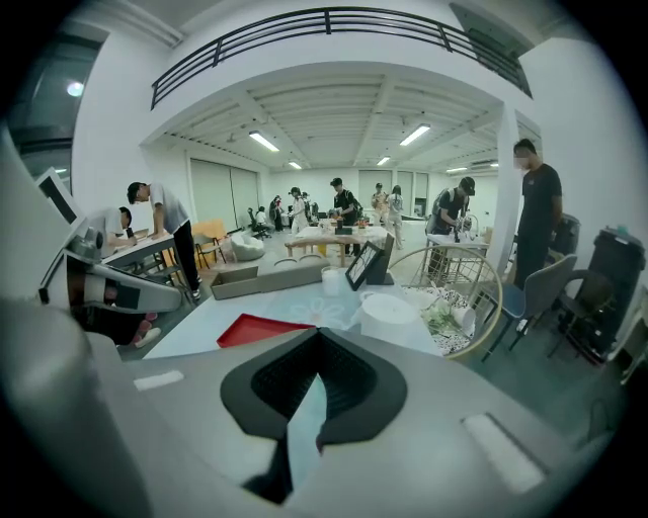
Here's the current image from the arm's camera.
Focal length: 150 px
what depth is the tray near (257, 331) at
(A) 0.31 m
(B) 0.18 m
Answer: (A)
what depth is the spot at pixel (260, 185) at
(A) 9.46 m
(B) 17.57 m
(C) 5.09 m
Answer: (C)
what depth is the spot at pixel (420, 336) at
(A) 0.27 m
(B) 0.12 m
Answer: (A)
what depth is the spot at pixel (273, 116) at
(A) 0.75 m
(B) 3.69 m
(C) 1.27 m
(D) 2.17 m
Answer: (D)
what depth is the spot at pixel (300, 122) at
(A) 11.43 m
(B) 6.88 m
(C) 2.49 m
(D) 4.14 m
Answer: (C)
what depth is the spot at pixel (406, 138) at
(A) 5.09 m
(B) 2.32 m
Answer: (B)
Of the spot at pixel (318, 283) and the spot at pixel (343, 229), which one is farther from the camera?
(A) the spot at pixel (343, 229)
(B) the spot at pixel (318, 283)
Answer: (A)
In the actual world, the spot at pixel (406, 138) is how far from the tray near (257, 331)?
(A) 1.72 m
(B) 7.67 m
(C) 0.82 m
(D) 3.64 m
Answer: (D)
